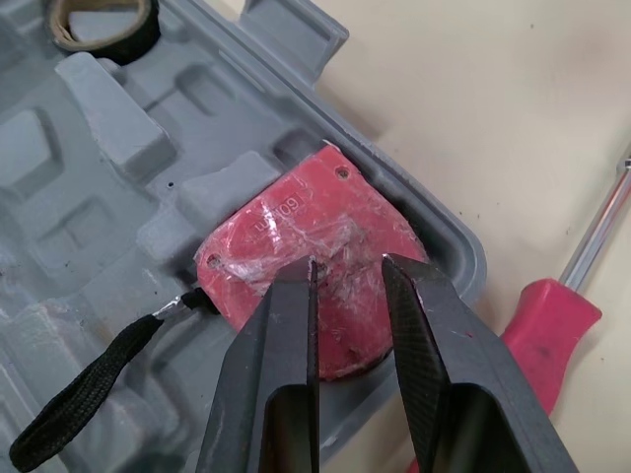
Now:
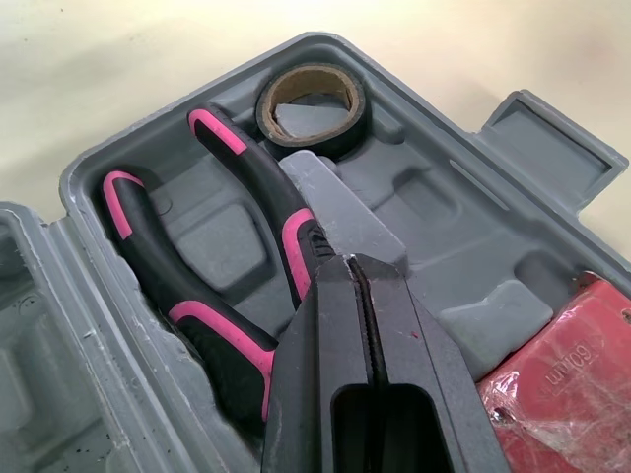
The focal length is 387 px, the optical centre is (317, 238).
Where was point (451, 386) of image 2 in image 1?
on the gripper
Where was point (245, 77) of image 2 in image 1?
out of view
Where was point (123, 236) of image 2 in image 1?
out of view
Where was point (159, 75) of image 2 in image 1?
out of view
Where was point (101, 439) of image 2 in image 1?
out of view
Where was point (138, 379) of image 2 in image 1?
out of view
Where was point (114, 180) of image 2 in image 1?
out of view
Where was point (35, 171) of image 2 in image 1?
out of view
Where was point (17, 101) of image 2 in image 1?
out of view
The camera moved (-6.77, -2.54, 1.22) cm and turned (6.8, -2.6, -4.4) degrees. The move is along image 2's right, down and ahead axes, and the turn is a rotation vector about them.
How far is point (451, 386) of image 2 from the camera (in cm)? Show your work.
In image 1: it moves with the camera, so can't triangulate
Estimated depth ≈ 5.8 cm
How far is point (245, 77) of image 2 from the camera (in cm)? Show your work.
In image 1: out of view, so can't triangulate
Estimated depth ≈ 14.4 cm
